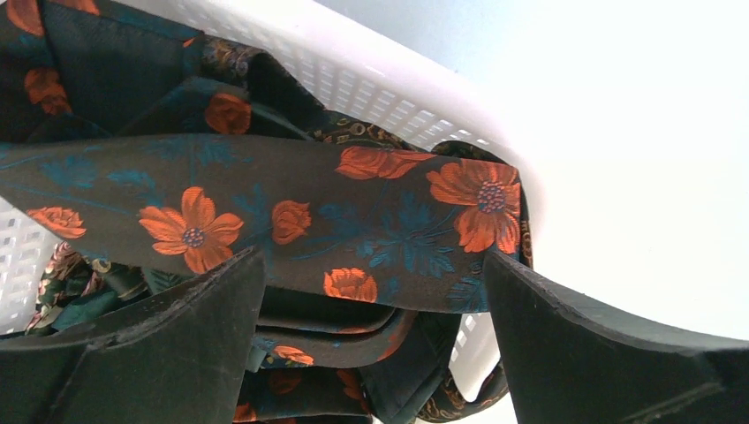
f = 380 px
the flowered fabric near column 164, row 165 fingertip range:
3.5 inches
